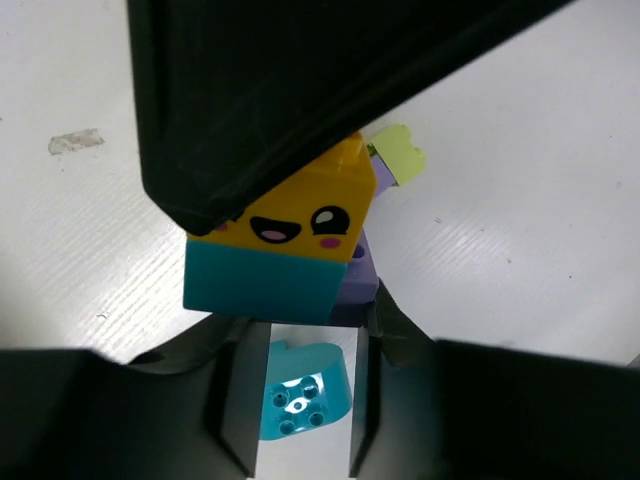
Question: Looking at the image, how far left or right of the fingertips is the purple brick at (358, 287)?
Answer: With respect to the gripper tips, the lateral displacement of the purple brick at (358, 287) is 17 mm right.

